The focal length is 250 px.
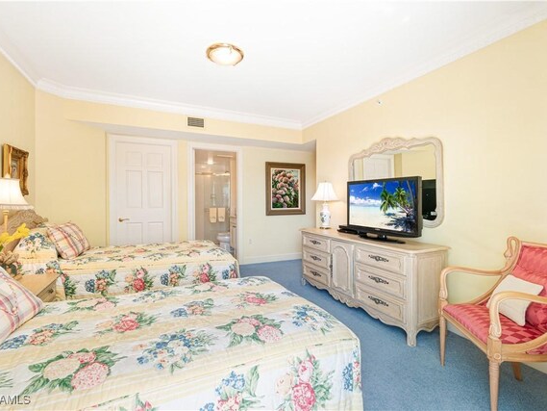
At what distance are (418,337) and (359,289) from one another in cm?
65

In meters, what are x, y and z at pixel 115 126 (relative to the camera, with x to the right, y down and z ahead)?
(-2.23, -1.11, 3.55)

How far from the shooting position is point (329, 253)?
3.18 m

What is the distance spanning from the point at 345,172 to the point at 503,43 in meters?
2.02

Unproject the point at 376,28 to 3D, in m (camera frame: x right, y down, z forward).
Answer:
(0.85, -1.46, 2.10)

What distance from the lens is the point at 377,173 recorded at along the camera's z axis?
317 cm

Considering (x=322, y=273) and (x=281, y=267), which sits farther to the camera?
(x=281, y=267)

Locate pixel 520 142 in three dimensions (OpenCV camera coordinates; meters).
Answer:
(1.92, -0.49, 1.98)

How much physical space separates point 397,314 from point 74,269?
3032mm

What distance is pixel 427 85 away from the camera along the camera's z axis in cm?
263

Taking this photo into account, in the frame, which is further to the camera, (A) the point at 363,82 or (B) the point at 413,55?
(A) the point at 363,82

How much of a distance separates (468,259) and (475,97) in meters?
1.45

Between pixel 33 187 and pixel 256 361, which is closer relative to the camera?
pixel 256 361

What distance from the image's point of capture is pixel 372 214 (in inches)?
114

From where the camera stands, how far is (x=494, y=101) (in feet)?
6.99

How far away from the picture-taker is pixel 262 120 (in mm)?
4396

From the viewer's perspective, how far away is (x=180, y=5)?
1.83 metres

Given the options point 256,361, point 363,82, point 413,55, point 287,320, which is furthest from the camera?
point 363,82

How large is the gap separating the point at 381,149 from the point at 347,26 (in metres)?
1.47

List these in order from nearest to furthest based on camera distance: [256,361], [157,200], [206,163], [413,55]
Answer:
[256,361], [413,55], [157,200], [206,163]

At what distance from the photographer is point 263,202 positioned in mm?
5072

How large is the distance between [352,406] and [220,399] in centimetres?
67

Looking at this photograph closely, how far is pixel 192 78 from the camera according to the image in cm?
295
